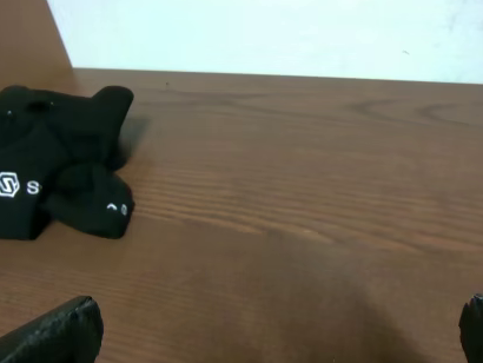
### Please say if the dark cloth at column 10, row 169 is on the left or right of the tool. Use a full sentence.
Relative to my fingers, the dark cloth at column 10, row 169 is on my left.

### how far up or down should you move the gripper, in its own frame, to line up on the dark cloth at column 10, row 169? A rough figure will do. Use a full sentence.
The TCP, moving up or down in the gripper frame to center on the dark cloth at column 10, row 169, needs to go 7 cm down.

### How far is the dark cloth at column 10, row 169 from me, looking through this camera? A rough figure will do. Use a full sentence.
The dark cloth at column 10, row 169 sits 34 cm from the camera.

